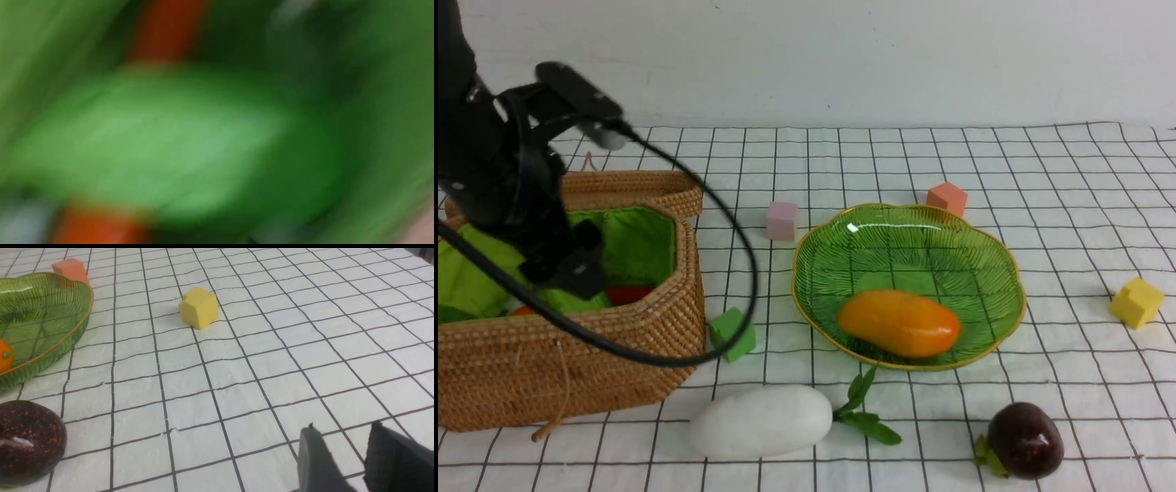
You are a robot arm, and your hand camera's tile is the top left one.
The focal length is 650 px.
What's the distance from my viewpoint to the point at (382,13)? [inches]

8.2 inches

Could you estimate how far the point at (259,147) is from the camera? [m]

0.211 metres

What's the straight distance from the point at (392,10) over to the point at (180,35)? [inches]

3.0 inches

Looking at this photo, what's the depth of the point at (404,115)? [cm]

19.6 centimetres

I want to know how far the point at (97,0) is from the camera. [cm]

24.5 centimetres

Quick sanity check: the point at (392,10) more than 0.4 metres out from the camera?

no

